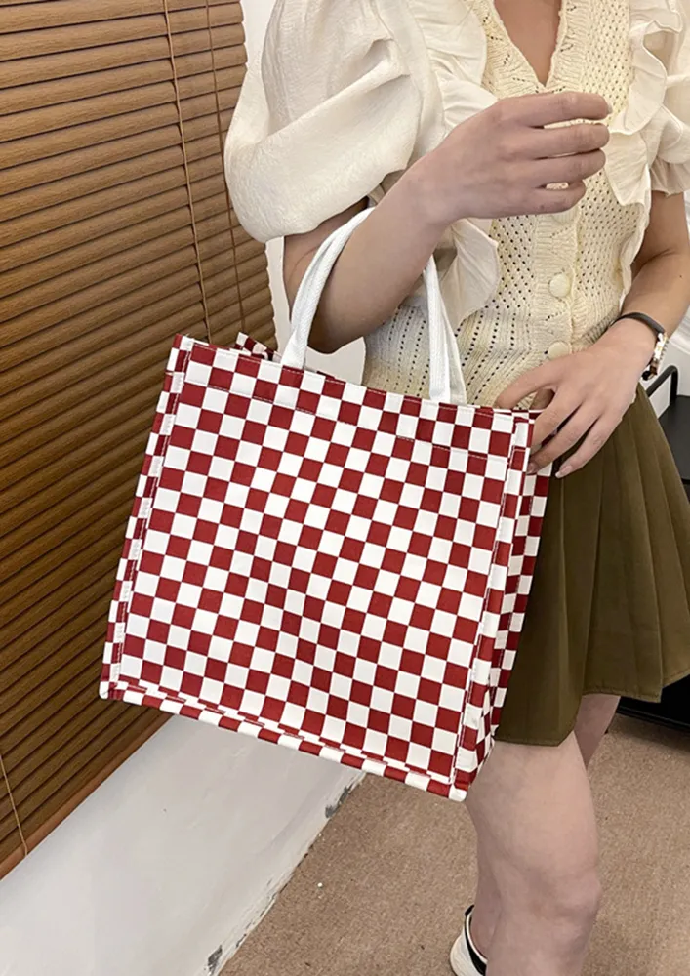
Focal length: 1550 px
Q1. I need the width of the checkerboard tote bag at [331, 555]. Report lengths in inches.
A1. Approx. 13.7 in

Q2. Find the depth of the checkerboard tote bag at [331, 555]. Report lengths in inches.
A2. Approx. 44.7 in

